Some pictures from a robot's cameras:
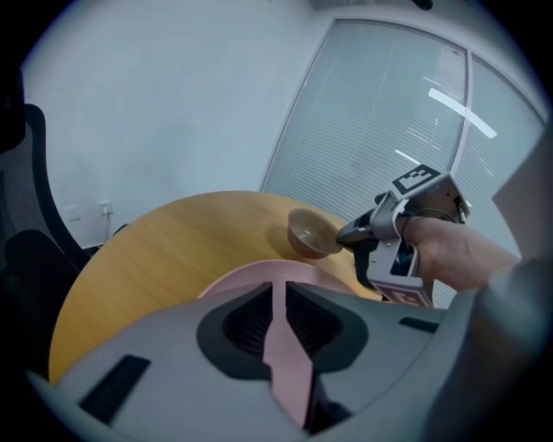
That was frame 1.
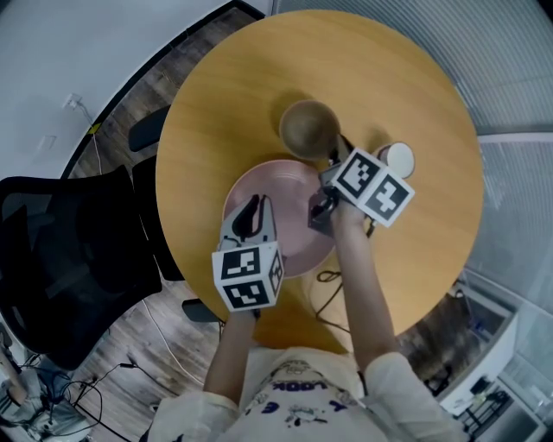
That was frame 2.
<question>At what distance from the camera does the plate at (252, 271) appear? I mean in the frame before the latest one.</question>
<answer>Looks like 0.154 m.</answer>
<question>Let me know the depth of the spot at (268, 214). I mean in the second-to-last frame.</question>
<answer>0.377 m.</answer>
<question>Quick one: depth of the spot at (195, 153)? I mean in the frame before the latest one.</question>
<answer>Roughly 0.675 m from the viewpoint.</answer>
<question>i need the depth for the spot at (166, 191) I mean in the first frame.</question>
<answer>It's roughly 0.672 m from the lens.</answer>
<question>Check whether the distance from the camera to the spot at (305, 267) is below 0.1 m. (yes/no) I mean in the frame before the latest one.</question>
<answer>no</answer>
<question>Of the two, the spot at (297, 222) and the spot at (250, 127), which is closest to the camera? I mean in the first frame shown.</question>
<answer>It's the spot at (297, 222).</answer>
